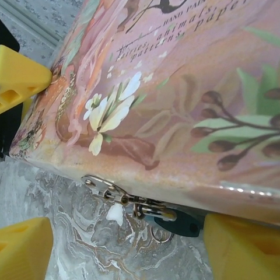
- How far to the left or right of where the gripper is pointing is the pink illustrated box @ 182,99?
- 14 mm to the right
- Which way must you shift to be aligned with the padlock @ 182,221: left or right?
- Right
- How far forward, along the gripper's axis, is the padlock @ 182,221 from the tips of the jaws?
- 11 mm
